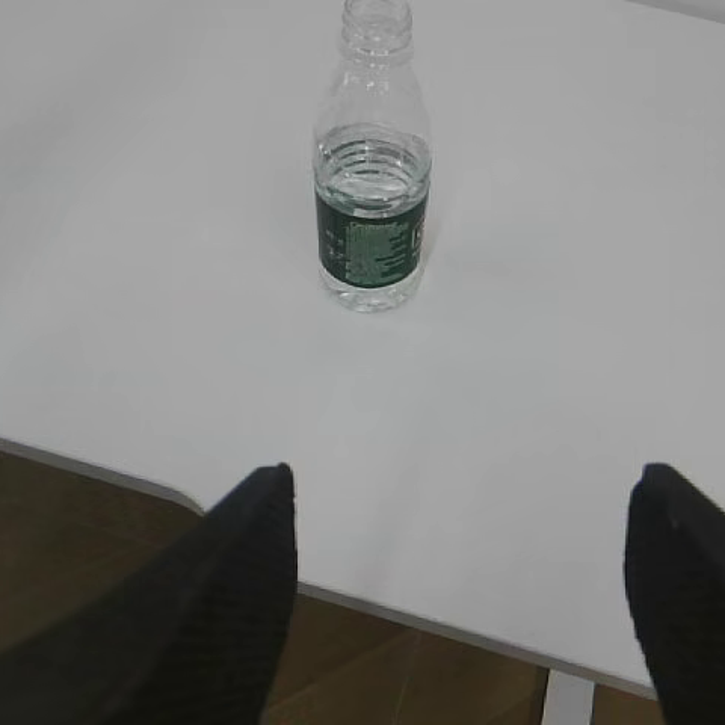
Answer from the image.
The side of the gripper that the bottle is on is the left.
